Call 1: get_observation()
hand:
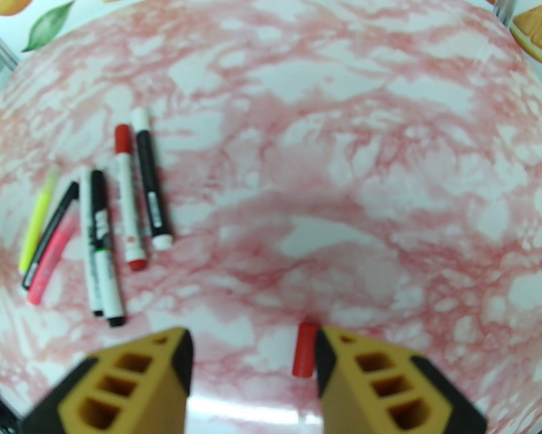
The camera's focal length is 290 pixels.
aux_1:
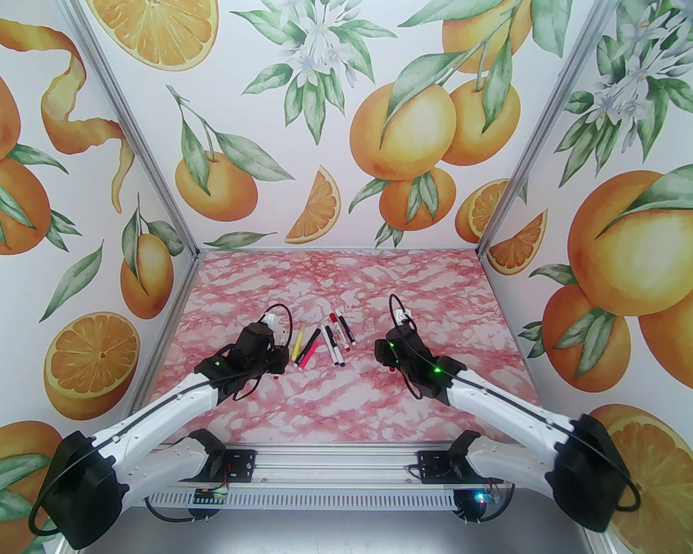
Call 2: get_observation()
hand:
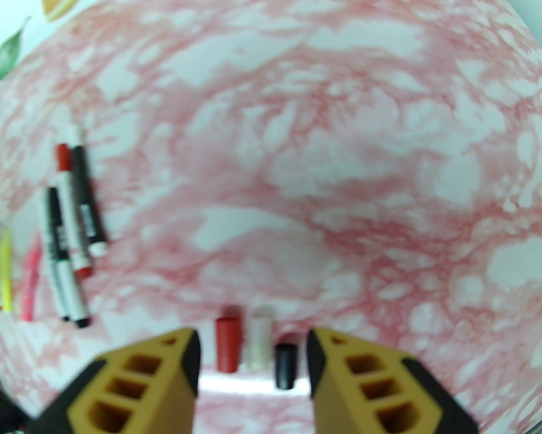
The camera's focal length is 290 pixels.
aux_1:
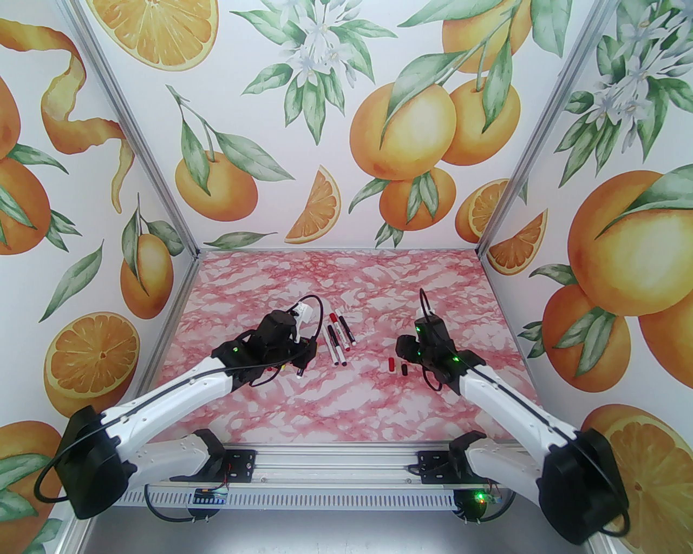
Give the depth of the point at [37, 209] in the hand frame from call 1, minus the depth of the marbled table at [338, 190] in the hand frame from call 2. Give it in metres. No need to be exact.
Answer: 0.07 metres
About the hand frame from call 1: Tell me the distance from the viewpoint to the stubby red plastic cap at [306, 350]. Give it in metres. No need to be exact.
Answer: 0.16 metres
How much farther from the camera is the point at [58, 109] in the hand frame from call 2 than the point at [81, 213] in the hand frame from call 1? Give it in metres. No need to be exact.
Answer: 0.05 metres
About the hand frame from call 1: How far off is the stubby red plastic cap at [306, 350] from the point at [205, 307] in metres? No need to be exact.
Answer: 0.08 metres
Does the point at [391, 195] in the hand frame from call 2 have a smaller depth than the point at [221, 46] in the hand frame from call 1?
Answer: Yes
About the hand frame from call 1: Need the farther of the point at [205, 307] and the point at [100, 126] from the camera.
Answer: The point at [100, 126]
